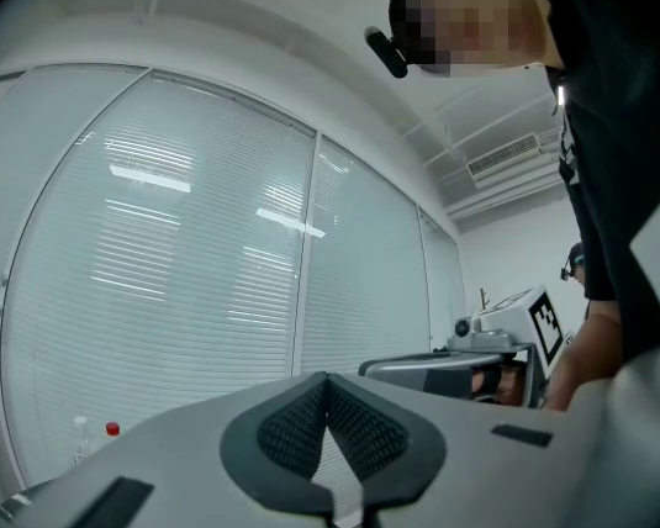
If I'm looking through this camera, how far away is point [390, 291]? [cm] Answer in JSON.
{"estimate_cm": 107.1}
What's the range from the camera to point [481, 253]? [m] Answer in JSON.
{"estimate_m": 2.076}
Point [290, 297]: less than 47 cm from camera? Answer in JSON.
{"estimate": false}
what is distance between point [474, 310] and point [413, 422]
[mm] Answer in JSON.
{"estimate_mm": 2544}
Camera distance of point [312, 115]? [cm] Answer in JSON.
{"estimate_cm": 113.7}
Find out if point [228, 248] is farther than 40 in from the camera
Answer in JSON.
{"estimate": false}
